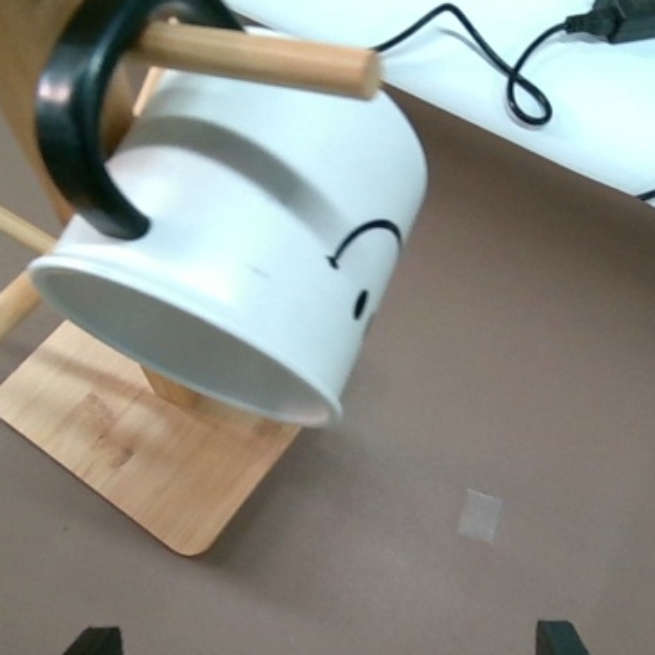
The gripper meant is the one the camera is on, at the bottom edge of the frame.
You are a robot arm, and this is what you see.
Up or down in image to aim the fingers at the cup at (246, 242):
Up
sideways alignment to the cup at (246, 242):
Left 0.8 inches
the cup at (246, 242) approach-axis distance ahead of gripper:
0.5 inches
